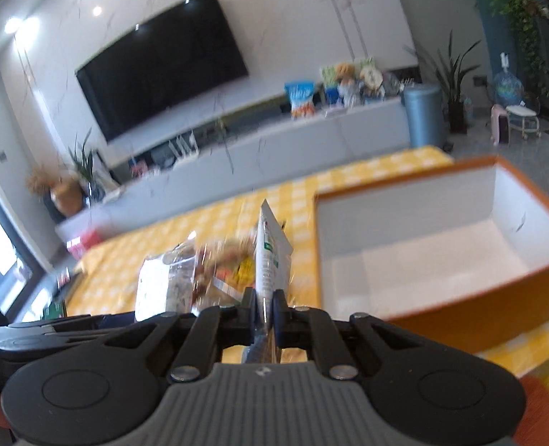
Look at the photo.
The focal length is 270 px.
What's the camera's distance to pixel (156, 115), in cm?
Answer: 165.2 centimetres
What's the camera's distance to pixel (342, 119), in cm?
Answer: 151.0 centimetres
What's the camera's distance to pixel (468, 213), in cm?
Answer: 33.9 centimetres
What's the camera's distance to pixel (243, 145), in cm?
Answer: 161.4 centimetres
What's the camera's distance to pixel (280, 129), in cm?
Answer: 159.4 centimetres
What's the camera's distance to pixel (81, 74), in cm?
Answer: 140.1 centimetres
